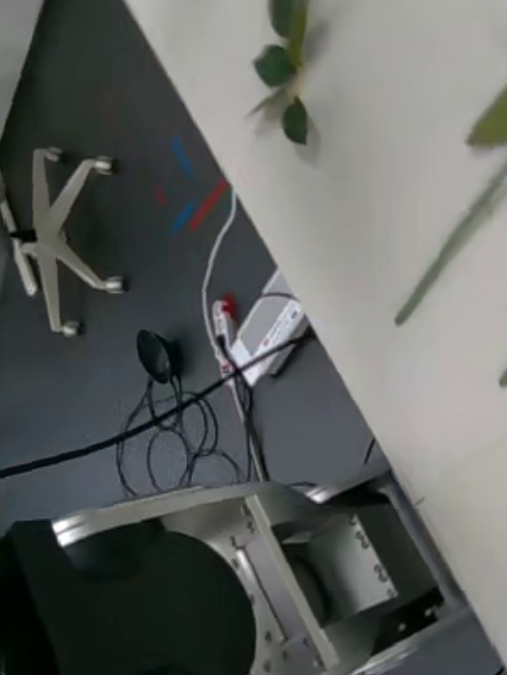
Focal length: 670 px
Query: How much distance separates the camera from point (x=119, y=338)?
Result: About 235.2 centimeters
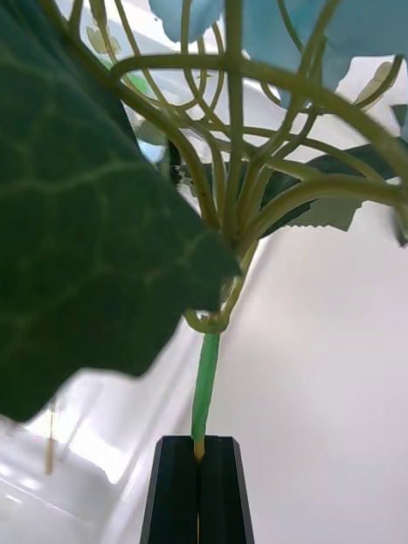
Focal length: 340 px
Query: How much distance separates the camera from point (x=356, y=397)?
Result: About 30.9 centimeters
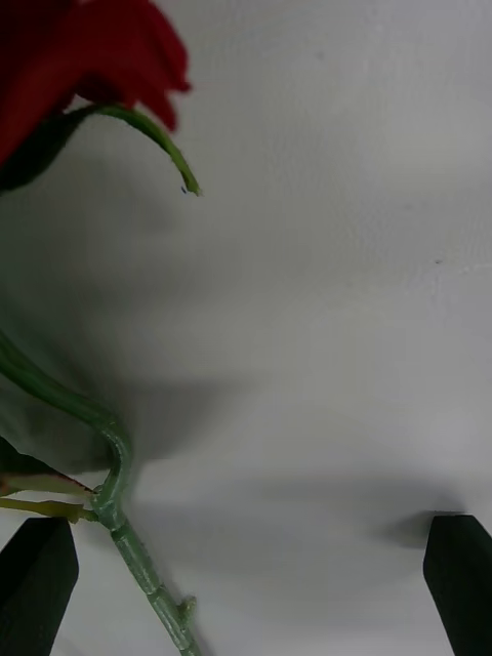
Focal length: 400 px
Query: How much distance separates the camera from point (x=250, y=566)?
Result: About 13.2 centimeters
